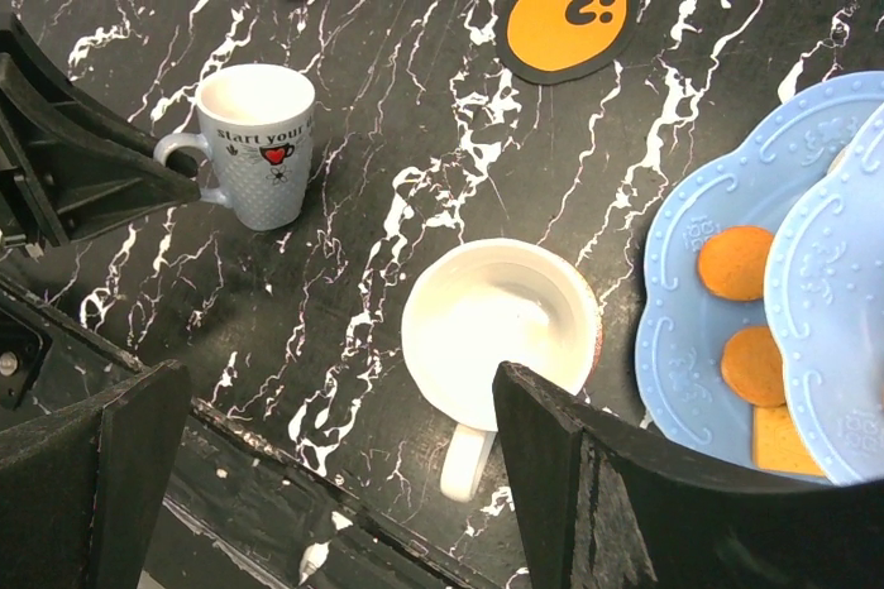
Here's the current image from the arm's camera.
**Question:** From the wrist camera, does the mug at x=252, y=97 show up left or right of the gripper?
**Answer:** Left.

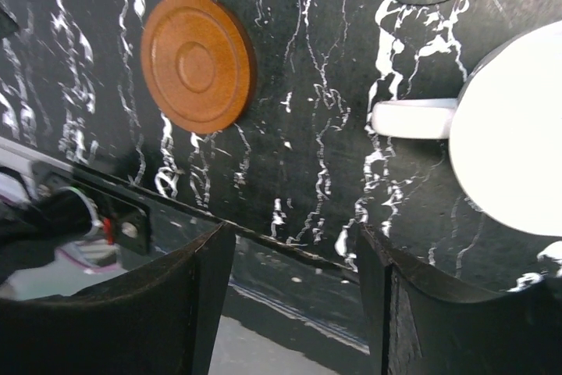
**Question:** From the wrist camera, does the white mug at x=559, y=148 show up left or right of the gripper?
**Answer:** Right.

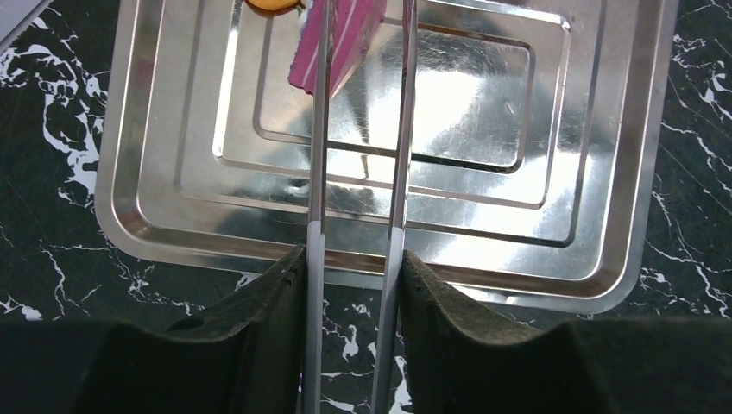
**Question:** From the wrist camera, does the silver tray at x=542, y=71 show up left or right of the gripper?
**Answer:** Right.

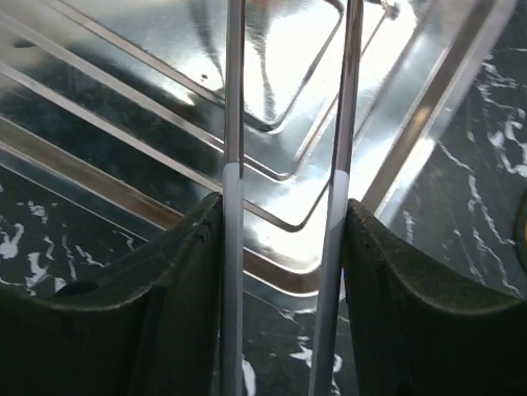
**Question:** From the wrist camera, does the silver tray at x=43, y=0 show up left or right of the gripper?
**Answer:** Left.

